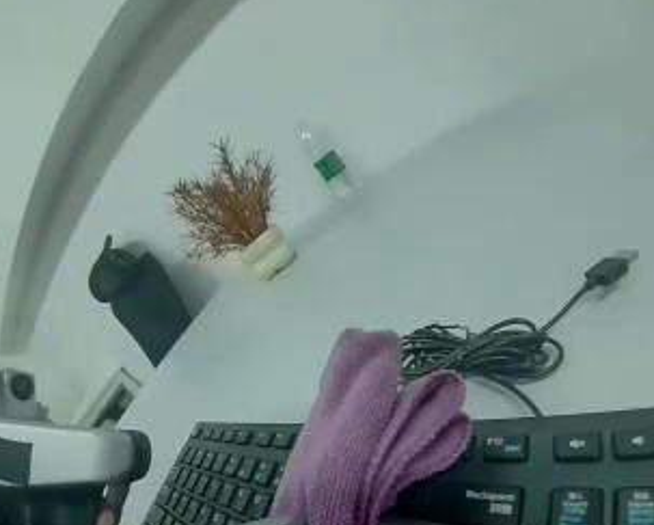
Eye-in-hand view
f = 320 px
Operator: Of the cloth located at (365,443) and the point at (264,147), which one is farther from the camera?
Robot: The point at (264,147) is the farther one.
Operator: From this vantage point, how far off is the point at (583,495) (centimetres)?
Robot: Roughly 6.3 centimetres from the viewpoint.
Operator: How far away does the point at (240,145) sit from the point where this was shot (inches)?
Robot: 37.1 inches from the camera.
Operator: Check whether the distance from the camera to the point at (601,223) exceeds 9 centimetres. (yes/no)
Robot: yes
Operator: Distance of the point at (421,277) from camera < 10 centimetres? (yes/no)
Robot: no
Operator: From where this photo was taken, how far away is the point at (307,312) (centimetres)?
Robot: About 37.8 centimetres.
